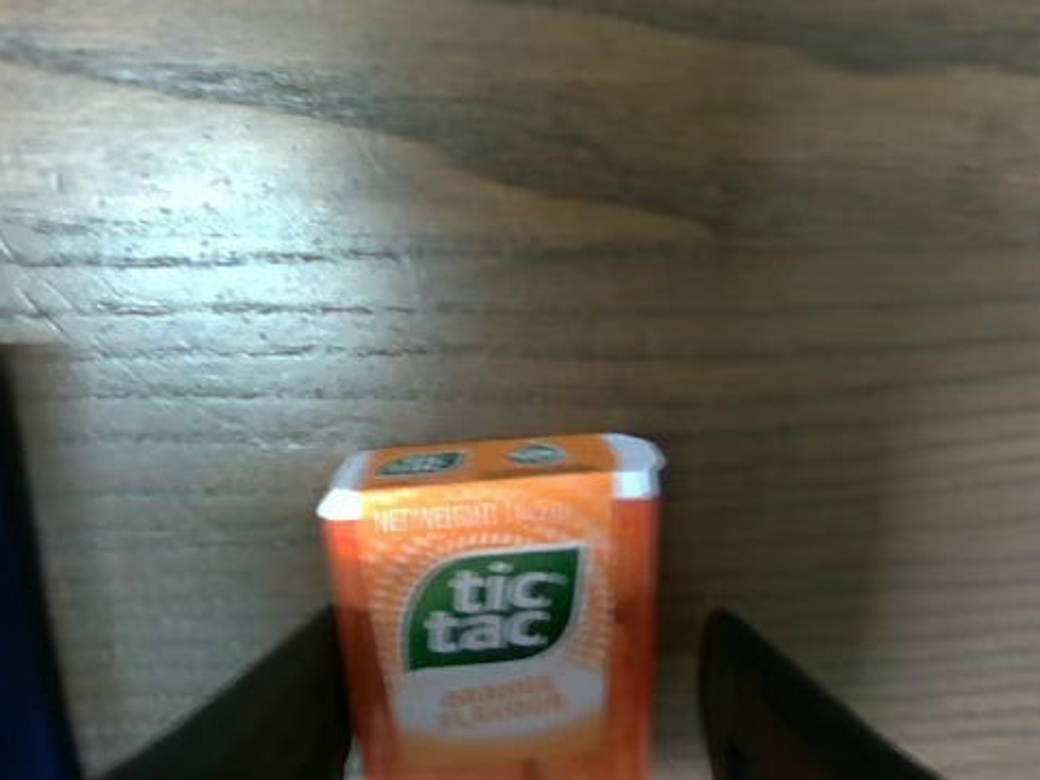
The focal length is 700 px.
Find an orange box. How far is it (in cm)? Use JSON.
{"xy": [490, 534], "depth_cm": 7.7}
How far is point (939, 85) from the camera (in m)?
0.085
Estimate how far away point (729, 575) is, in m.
0.098
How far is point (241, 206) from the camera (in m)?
0.080
